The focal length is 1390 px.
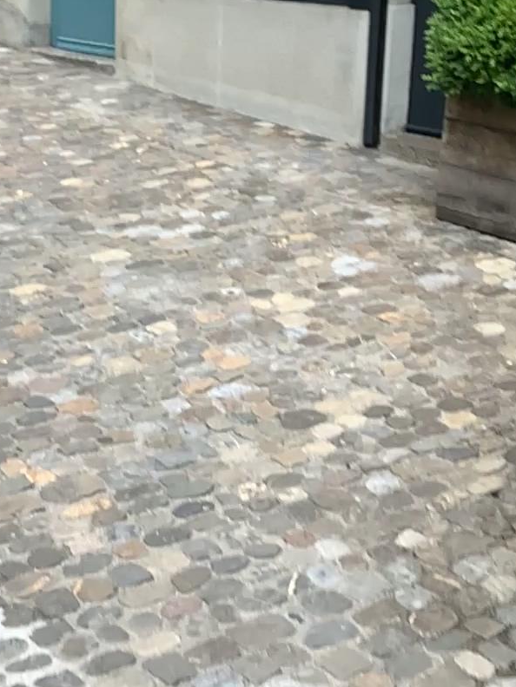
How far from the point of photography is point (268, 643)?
2.82 meters

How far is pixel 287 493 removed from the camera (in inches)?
135

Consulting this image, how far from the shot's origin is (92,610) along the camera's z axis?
9.50 ft

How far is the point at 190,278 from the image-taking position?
4.85m

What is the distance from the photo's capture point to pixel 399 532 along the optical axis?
3281 mm

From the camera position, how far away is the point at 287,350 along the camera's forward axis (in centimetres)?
430

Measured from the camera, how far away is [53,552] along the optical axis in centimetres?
310
